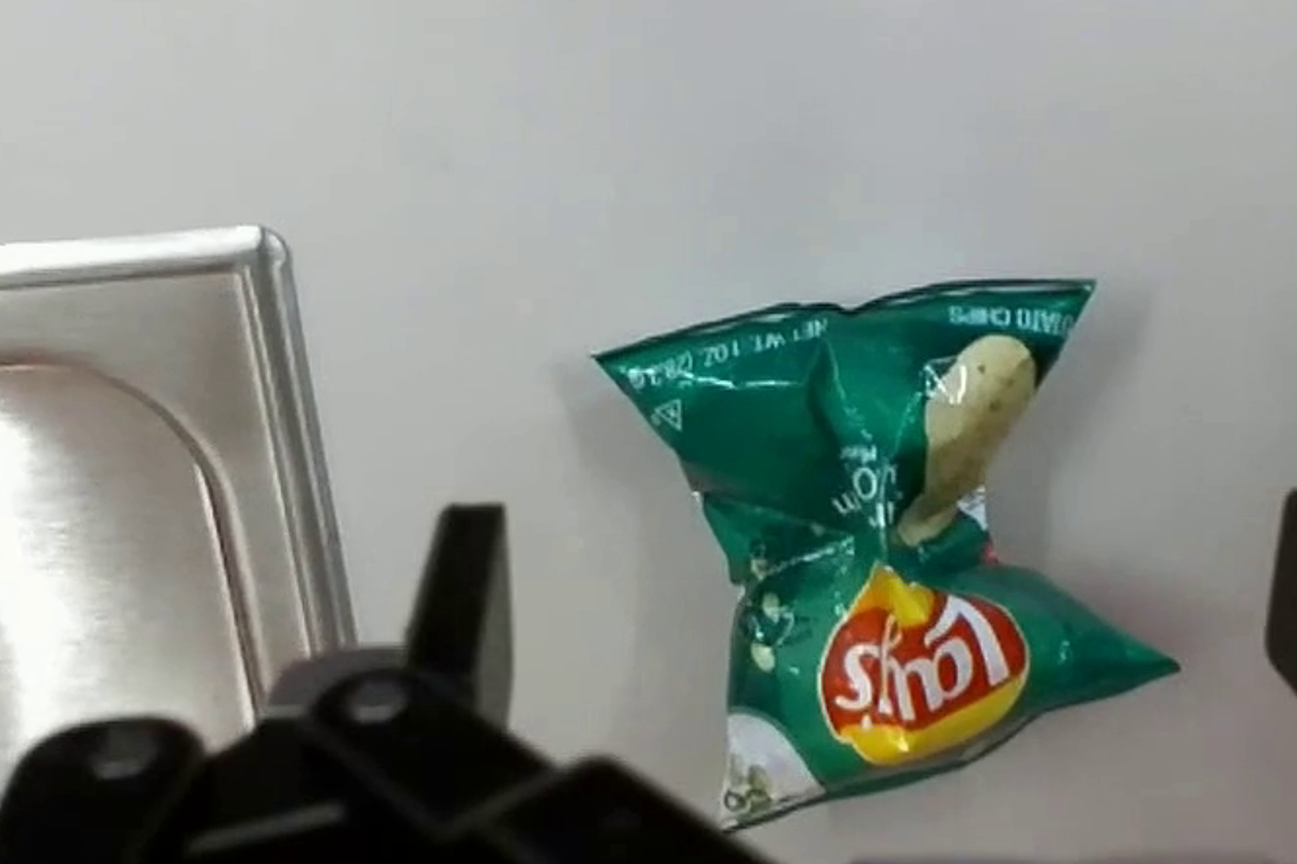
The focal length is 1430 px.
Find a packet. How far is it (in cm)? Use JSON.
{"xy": [864, 547], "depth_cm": 36.2}
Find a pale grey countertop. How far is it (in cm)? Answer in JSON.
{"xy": [455, 57], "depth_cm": 37.3}
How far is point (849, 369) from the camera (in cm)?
34.9
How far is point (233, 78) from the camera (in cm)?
37.7
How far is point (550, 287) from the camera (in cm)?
39.4
